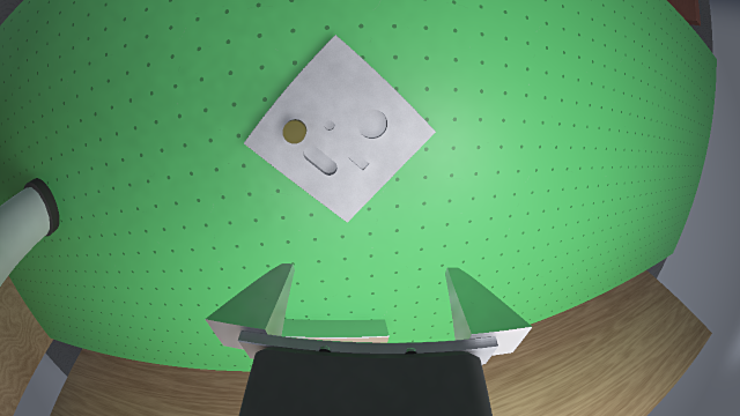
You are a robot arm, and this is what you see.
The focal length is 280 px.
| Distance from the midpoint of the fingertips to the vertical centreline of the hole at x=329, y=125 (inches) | 2.4 in |
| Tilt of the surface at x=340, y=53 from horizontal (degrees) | 0 deg |
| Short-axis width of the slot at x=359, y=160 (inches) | 0.4 in |
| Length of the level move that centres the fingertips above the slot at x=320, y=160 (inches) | 1.4 in |
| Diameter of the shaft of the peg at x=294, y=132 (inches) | 0.8 in |
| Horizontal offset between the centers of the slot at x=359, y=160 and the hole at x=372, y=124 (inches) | 1.5 in |
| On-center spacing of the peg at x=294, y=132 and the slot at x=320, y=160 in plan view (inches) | 1.5 in |
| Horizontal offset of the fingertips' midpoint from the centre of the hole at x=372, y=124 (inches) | 2.4 in |
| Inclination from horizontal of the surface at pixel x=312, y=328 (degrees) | 90 deg |
